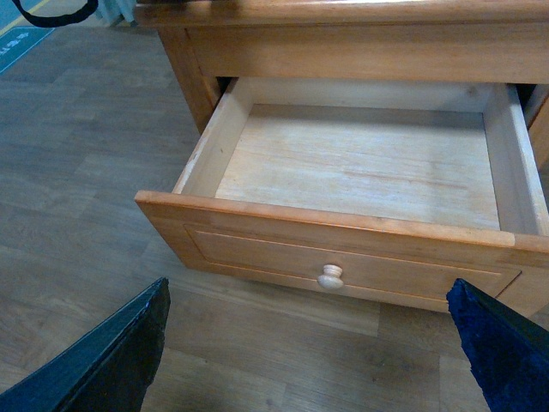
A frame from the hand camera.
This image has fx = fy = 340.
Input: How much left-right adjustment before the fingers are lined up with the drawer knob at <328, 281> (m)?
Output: 0.041 m to the right
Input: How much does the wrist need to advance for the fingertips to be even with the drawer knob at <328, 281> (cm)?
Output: 16.4 cm
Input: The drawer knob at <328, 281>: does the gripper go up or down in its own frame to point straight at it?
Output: down
